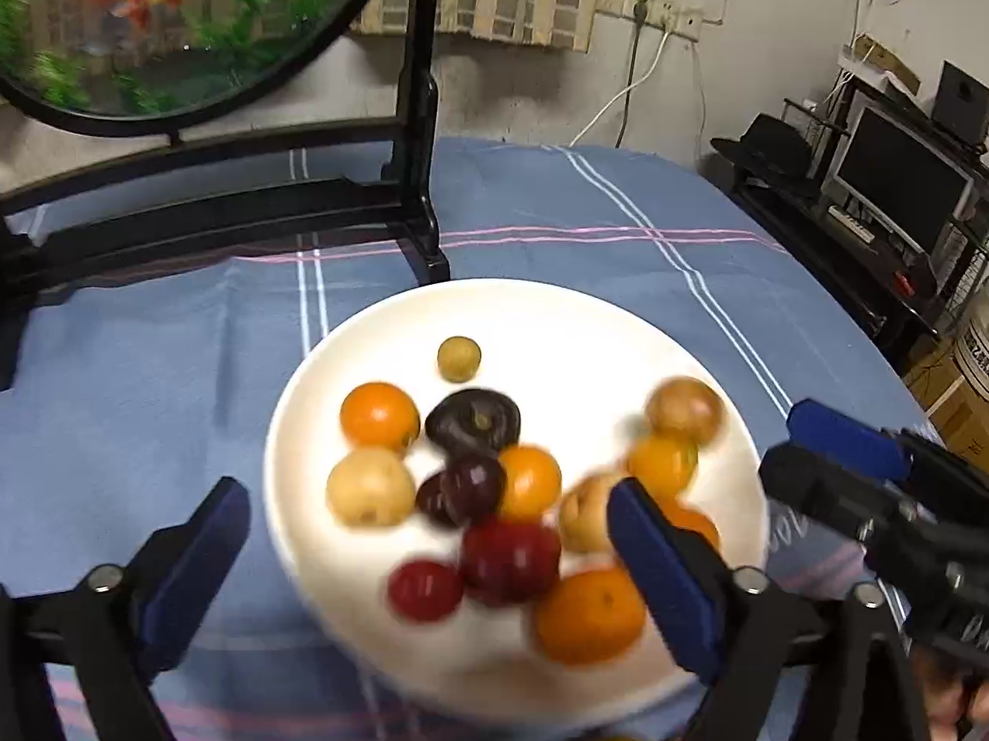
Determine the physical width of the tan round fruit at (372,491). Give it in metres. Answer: About 0.038 metres
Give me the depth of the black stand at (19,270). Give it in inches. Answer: About 10.5 inches
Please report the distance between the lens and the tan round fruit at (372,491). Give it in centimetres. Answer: About 19.2 centimetres
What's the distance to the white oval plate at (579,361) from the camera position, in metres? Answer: About 0.286 metres
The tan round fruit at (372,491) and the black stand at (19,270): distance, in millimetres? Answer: About 326 millimetres
